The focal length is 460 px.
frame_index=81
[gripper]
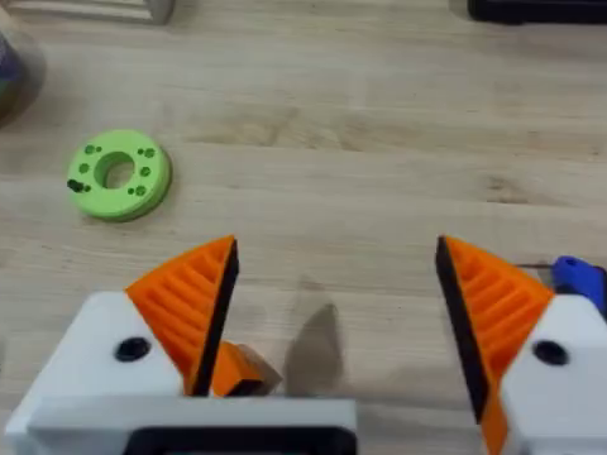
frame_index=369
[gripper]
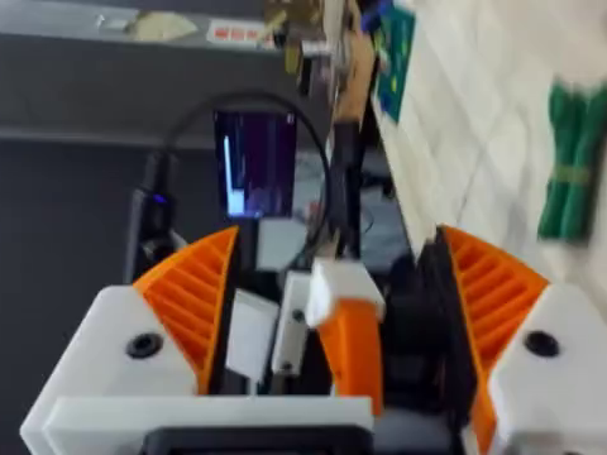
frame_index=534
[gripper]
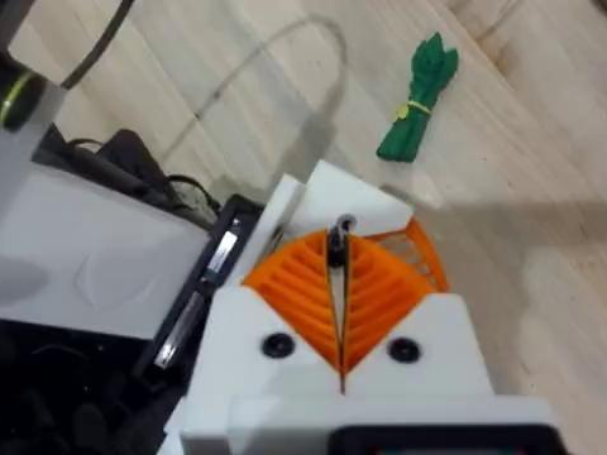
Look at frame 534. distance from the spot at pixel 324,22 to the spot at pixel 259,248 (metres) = 0.264
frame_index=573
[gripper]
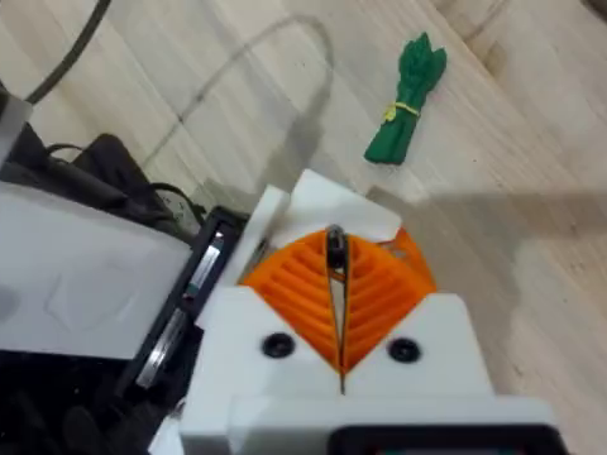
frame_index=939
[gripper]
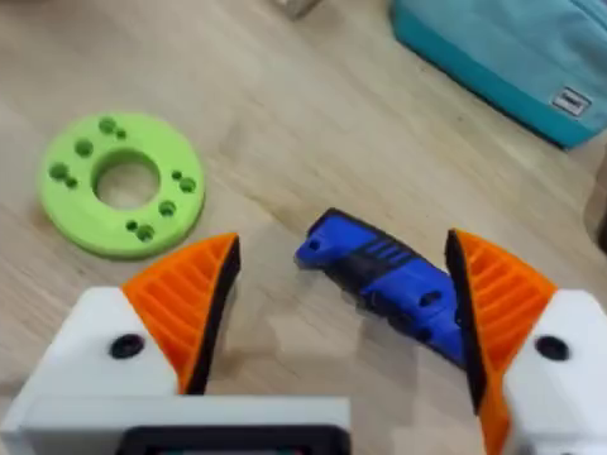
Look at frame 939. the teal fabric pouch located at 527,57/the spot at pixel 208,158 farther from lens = teal fabric pouch located at 527,57
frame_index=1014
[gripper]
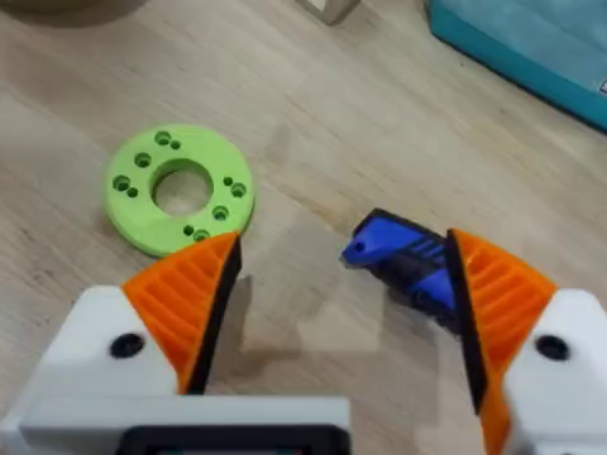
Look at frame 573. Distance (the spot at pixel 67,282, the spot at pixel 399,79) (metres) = 0.288
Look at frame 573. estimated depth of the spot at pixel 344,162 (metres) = 0.384
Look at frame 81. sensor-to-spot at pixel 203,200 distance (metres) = 0.439
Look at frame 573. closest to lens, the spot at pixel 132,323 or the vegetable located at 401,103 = spot at pixel 132,323
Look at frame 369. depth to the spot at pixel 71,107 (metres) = 4.055
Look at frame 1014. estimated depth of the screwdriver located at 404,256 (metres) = 0.292
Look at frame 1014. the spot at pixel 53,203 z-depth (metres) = 0.293
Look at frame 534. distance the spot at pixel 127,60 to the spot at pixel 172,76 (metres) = 0.054
